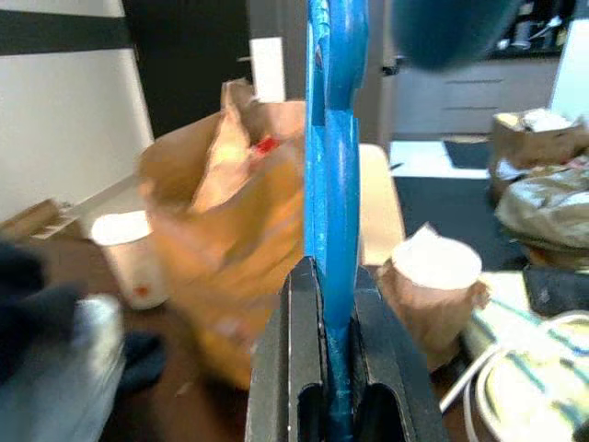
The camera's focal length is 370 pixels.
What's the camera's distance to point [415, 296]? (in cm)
38.0 cm
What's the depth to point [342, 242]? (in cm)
7.1 cm
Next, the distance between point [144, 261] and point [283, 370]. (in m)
0.519 m
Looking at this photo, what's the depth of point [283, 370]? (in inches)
2.6 in
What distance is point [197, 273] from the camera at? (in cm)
28.9 cm
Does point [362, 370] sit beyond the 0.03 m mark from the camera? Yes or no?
Yes
